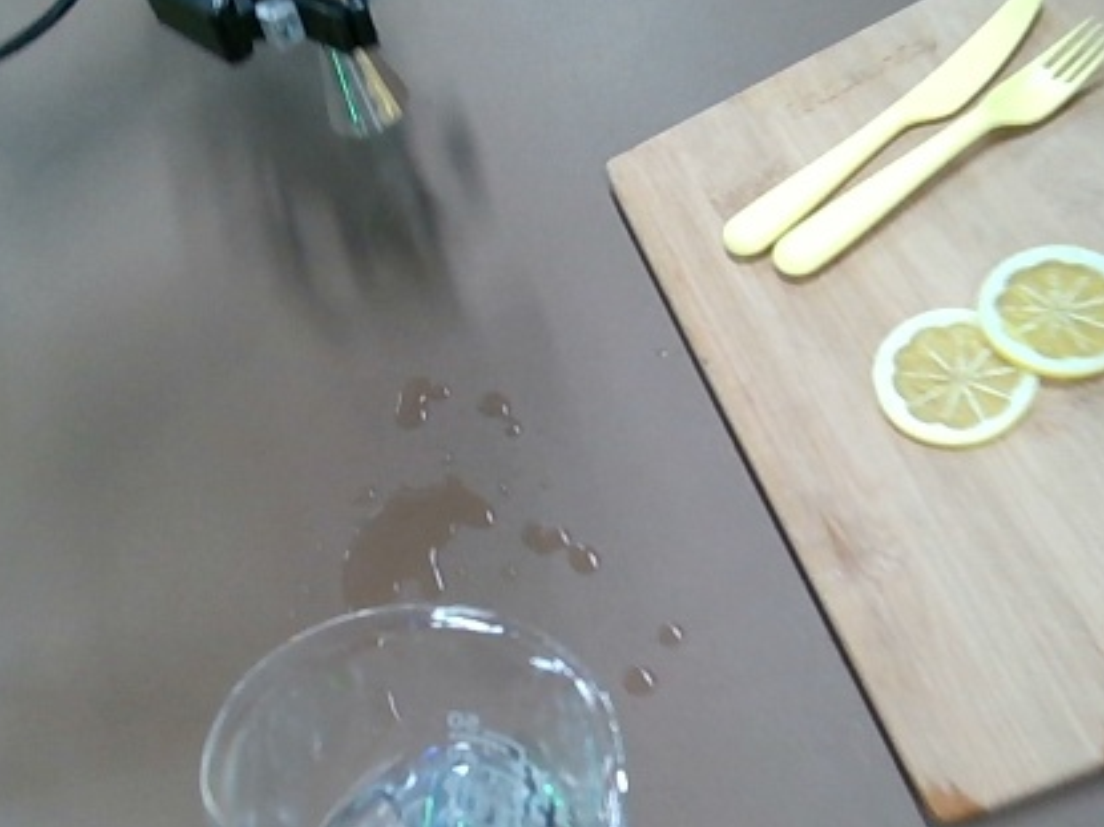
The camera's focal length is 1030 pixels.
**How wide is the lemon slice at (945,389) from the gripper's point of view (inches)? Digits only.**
2.3

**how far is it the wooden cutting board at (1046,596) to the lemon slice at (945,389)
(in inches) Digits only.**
3.4

